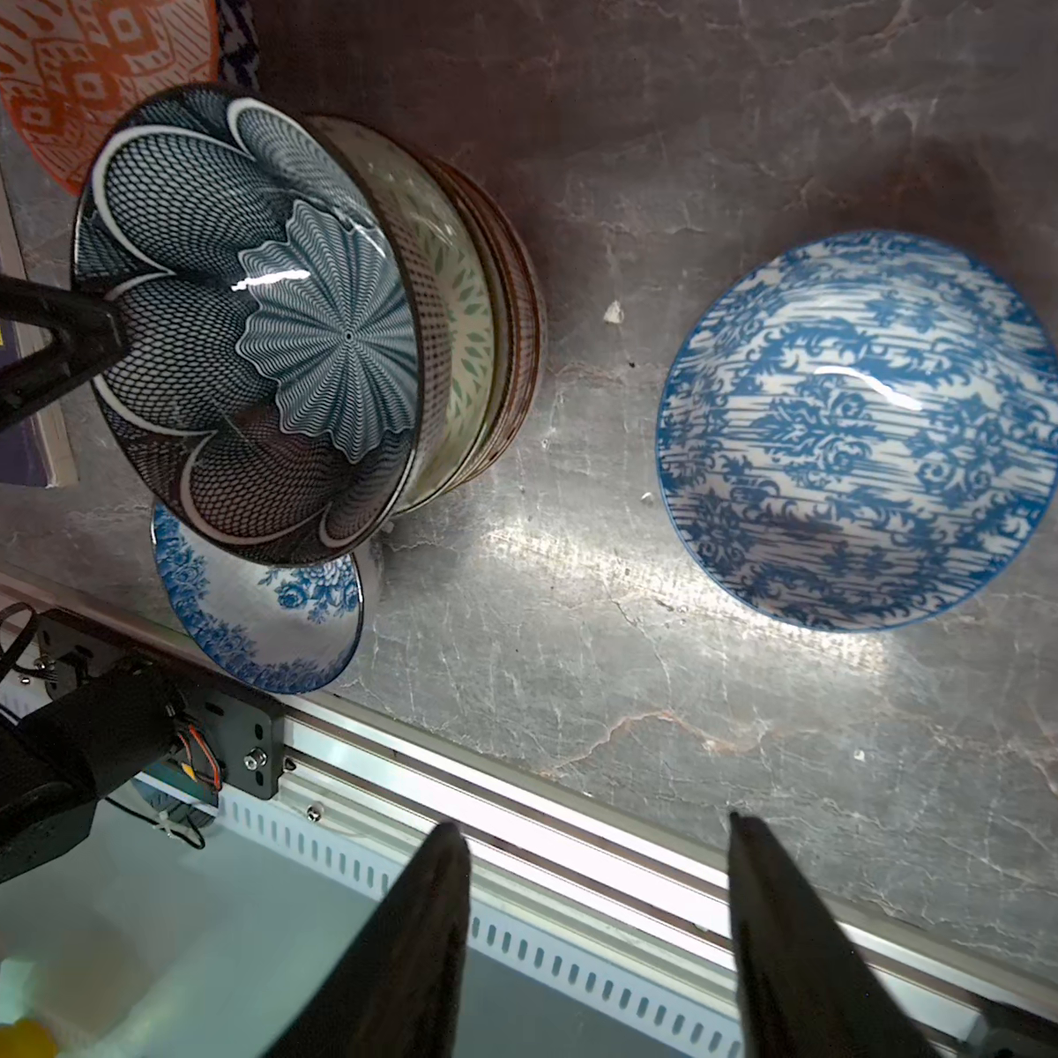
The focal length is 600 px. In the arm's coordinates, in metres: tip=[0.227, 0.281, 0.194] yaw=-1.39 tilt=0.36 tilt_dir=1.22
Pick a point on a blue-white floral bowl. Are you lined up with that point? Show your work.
Blue-white floral bowl: pixel (861, 438)
Spot straight below the gripper: (705, 573)
Gap right in the picture ≈ 0.050 m
Gap up in the picture ≈ 0.040 m
Picture right, in the arm's axes = (cos(yaw), sin(yaw)) = (cos(-1.39), sin(-1.39)) = (0.180, -0.984)
Picture up, in the arm's axes = (-sin(yaw), cos(yaw)) = (0.984, 0.180)
Move = gap right · picture right + gap up · picture up = 0.050 · (0.180, -0.984) + 0.040 · (0.984, 0.180) = (0.048, -0.042) m
Target = tip + move = (0.227, 0.281) + (0.048, -0.042) = (0.275, 0.239) m
Distance to move = √(0.048² + (-0.042)²) = 0.064 m
Lined up (within 0.02 m)? 0.064 ≥ 0.02, so no
